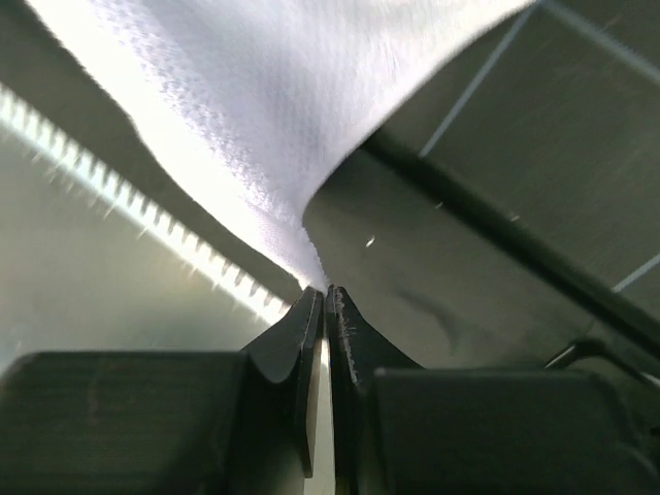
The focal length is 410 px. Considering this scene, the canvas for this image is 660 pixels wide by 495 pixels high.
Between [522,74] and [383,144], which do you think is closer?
[522,74]

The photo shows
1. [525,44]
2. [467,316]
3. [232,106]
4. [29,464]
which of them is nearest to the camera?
[29,464]

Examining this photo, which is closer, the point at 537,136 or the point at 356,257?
the point at 537,136

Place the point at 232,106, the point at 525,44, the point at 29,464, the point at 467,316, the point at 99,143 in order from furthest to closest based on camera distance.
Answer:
the point at 99,143 > the point at 467,316 > the point at 232,106 > the point at 525,44 > the point at 29,464

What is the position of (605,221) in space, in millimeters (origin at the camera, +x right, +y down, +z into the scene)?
(114, -11, 167)

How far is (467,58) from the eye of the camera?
0.160 meters

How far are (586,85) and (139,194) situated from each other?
0.243 metres

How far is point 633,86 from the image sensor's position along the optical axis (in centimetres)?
14.5

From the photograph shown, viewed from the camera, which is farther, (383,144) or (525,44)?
(383,144)

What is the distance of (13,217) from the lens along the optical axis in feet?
1.047

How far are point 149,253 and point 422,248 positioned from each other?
0.187m

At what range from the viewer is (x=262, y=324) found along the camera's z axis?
266 mm

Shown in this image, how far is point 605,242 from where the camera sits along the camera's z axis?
0.170m

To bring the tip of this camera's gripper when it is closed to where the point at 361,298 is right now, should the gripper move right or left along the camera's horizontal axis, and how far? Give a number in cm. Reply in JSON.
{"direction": "right", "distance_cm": 2.0}

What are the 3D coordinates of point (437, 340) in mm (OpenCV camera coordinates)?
(58, 51, 221)

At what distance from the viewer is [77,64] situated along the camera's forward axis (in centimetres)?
23.0

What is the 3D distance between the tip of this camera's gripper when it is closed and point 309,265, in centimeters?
2.9

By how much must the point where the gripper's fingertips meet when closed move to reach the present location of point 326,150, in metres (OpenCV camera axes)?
(0.000, -0.064, 0.044)

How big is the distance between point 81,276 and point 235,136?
0.217 m

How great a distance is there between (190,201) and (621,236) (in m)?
0.220

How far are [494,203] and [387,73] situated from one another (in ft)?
0.242

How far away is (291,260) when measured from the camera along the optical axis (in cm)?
17.6

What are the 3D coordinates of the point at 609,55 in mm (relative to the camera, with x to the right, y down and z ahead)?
(100, -69, 143)

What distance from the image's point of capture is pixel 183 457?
1.15 inches

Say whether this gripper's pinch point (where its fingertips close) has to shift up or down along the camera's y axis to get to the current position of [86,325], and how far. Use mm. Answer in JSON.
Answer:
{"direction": "down", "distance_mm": 49}

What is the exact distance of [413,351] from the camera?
9.04 inches

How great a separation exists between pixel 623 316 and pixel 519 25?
133 millimetres
